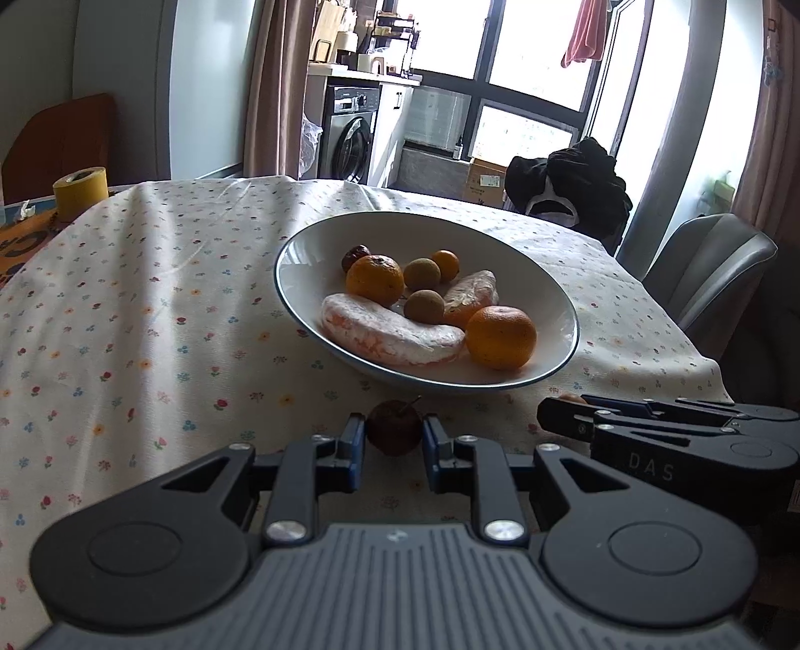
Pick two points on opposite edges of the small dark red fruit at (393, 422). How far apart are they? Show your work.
True size ≈ 2.3 cm
Edges: (393, 399), (395, 456)
Size in the image = √((395 - 393)² + (456 - 399)²) = 57 px
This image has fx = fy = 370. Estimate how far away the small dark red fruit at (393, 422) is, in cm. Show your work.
Distance = focal length × true size / size in the image = 370 × 2.3 / 57 = 14.9 cm
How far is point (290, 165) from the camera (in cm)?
119.4
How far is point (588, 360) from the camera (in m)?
0.257
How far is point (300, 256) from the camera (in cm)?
24.8
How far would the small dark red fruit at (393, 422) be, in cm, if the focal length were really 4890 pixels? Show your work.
Distance = focal length × true size / size in the image = 4890 × 2.3 / 57 = 197.3 cm
